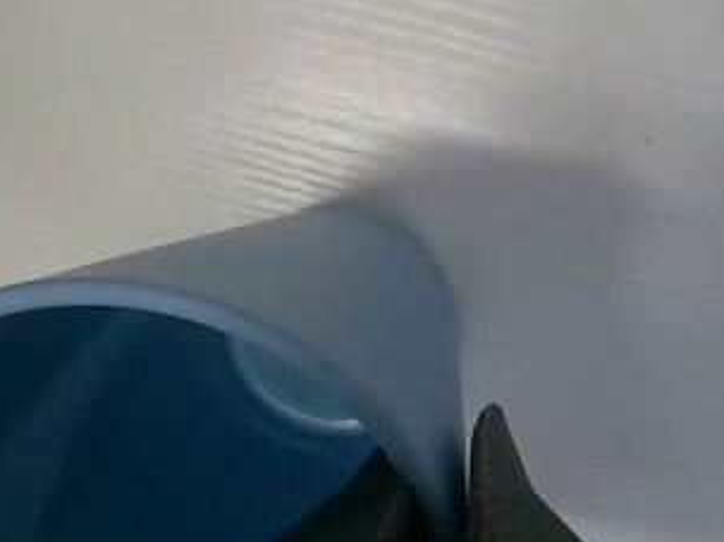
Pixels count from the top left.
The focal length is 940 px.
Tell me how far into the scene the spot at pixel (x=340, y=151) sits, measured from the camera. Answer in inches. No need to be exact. The depth is 9 in.
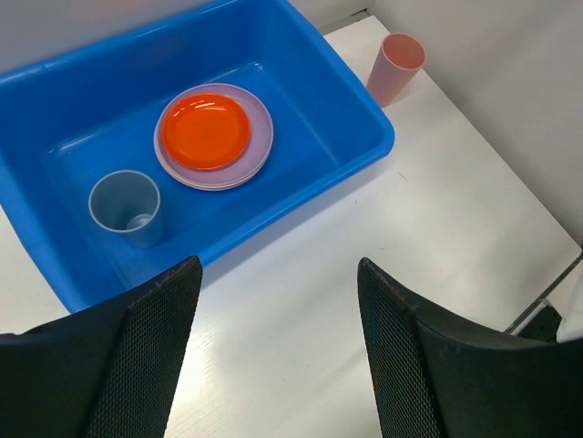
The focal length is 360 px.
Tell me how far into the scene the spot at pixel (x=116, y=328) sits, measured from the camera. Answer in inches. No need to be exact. The depth is 3 in.
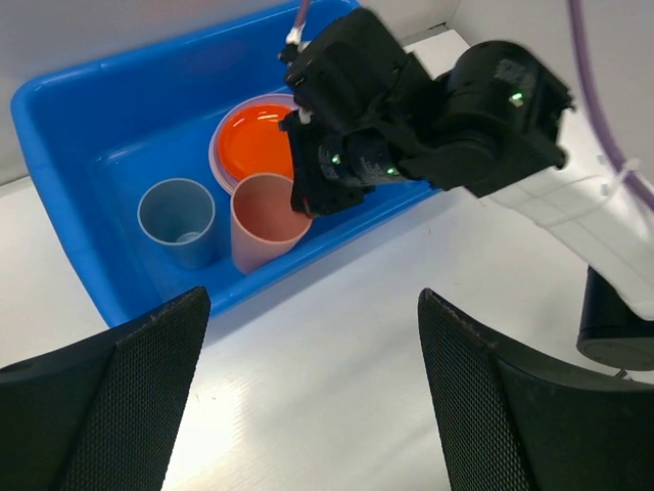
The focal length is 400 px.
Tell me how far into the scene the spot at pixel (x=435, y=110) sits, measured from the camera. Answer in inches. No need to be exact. The depth is 9 in.
